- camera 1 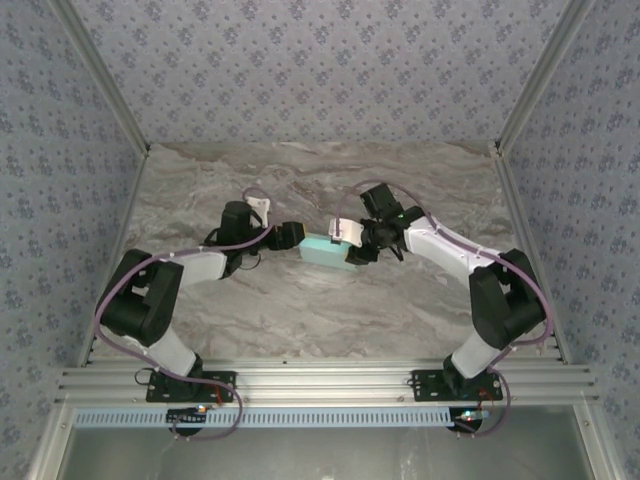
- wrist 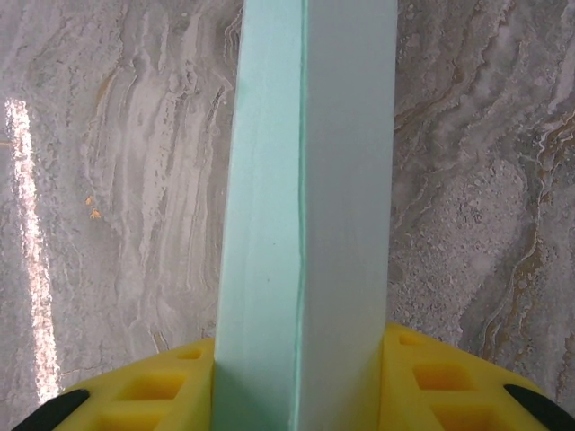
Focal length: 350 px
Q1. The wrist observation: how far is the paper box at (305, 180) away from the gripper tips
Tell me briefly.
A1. The gap is 0.047 m.

